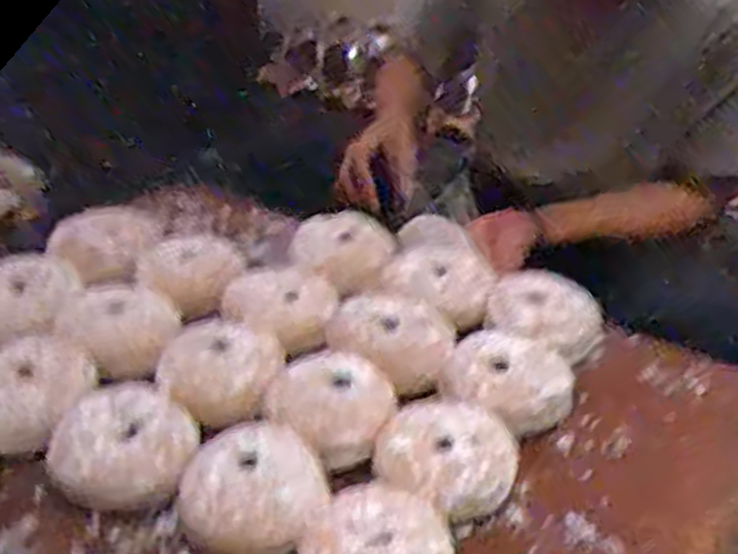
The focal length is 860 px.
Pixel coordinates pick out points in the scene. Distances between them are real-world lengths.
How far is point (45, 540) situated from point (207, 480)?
4.00 inches

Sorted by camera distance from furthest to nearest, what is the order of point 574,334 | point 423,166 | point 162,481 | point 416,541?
1. point 423,166
2. point 574,334
3. point 162,481
4. point 416,541

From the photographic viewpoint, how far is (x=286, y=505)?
48.8 centimetres

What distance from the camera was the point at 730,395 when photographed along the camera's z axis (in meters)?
0.636

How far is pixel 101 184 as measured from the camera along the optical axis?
0.829m

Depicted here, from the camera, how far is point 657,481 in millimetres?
608

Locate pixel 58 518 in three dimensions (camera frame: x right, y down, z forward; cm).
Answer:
(-18.5, 14.4, 51.7)

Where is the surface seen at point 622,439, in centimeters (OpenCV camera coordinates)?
(17.7, 11.3, 59.9)

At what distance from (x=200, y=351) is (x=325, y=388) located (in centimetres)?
9.4

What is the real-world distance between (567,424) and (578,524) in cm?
8.1

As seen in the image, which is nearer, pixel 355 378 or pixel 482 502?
pixel 482 502

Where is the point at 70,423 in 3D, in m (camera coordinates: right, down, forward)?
(-0.183, 0.090, 0.530)

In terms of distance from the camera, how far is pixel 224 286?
0.681 meters

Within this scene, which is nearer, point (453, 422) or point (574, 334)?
point (453, 422)

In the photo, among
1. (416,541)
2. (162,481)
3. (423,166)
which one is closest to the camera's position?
(416,541)

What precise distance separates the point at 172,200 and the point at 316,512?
37.5cm

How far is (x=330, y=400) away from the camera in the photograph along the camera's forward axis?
55.1 centimetres

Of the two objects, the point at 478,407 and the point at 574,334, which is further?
the point at 574,334

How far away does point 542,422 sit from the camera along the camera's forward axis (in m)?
0.581

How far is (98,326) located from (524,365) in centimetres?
30.4

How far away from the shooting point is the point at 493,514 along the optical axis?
53.2cm

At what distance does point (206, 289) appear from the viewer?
68.1cm

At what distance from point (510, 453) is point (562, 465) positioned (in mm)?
59
